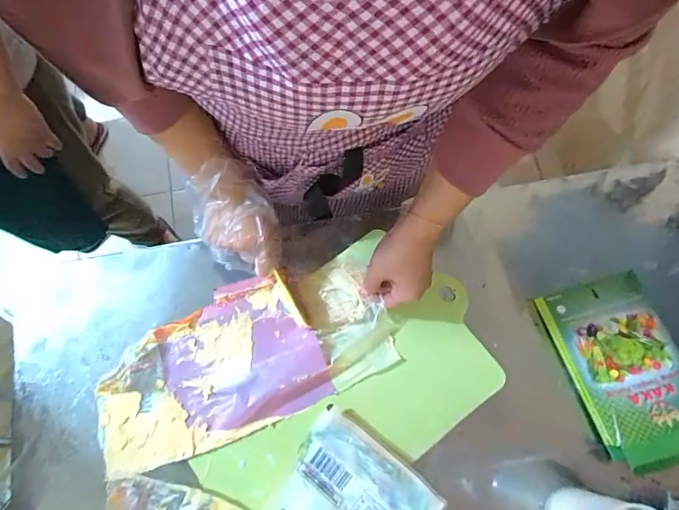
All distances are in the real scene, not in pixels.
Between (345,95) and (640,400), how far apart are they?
48.6cm

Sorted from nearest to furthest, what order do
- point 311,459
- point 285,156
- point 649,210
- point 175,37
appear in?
point 175,37, point 285,156, point 311,459, point 649,210

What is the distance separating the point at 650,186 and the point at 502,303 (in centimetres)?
23.8

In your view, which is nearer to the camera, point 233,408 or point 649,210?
point 233,408

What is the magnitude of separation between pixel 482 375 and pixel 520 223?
0.912ft

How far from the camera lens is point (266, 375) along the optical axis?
18.38 inches

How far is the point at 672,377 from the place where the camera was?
1.572 feet

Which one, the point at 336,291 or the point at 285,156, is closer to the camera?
the point at 285,156

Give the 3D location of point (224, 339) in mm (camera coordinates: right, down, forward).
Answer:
(-140, 103, 478)

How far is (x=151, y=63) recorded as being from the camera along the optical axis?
0.617ft

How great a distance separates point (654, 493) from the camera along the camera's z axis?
0.492 meters

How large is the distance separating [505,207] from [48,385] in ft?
2.235

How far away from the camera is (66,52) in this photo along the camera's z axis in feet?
0.584

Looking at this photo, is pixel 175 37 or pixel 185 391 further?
pixel 185 391

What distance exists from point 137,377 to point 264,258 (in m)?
0.211

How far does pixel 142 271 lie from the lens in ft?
1.617

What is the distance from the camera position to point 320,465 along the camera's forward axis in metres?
0.451

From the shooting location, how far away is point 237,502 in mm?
430

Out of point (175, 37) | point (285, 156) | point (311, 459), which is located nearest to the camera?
point (175, 37)

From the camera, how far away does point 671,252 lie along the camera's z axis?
1.815ft

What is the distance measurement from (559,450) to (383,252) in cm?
32.1

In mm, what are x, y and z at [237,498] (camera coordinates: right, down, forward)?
(-112, 264, 431)

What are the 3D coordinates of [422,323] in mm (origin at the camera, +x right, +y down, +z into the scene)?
(99, 85, 515)
